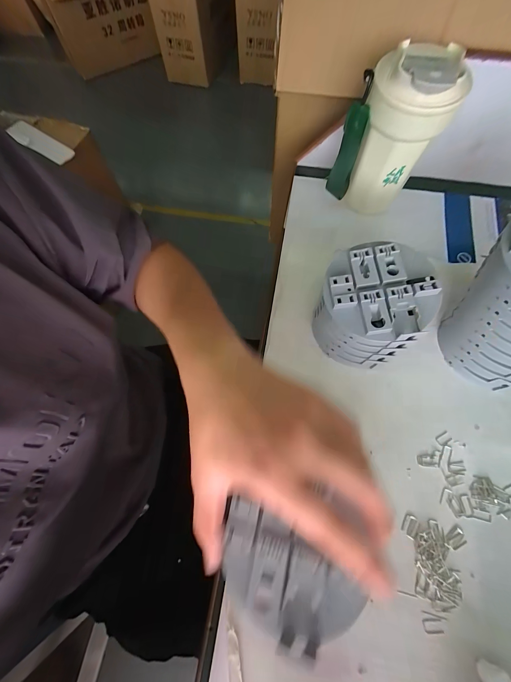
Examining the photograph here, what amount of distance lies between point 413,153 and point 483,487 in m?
0.346

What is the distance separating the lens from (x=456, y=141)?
0.344 metres

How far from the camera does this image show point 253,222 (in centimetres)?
139.9

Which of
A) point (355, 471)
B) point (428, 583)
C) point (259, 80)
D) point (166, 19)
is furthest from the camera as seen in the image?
point (259, 80)

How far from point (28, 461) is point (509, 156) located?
0.631 metres

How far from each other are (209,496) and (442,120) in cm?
38.8

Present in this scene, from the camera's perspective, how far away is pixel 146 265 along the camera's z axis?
30.4 centimetres

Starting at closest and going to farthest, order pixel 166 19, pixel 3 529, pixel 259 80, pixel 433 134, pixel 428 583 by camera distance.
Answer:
pixel 3 529, pixel 428 583, pixel 433 134, pixel 166 19, pixel 259 80

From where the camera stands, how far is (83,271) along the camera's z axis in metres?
0.237

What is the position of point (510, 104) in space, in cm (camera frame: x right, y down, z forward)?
(29.1, -27.0, 30.4)

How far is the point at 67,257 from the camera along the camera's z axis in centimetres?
22.1

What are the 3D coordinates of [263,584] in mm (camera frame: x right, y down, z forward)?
(5, 160, 175)

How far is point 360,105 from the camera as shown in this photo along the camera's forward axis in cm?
26.8

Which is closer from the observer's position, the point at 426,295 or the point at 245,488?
the point at 245,488

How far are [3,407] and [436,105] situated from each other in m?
0.417

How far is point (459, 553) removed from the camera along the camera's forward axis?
0.779 ft

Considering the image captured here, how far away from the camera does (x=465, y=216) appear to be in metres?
0.400

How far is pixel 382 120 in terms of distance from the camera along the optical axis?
0.884 ft

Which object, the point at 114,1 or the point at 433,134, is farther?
the point at 114,1

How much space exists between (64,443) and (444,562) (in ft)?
1.122

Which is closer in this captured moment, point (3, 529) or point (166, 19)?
point (3, 529)

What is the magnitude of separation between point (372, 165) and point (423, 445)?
1.032 ft

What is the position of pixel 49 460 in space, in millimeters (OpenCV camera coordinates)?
(-167, 97, 217)
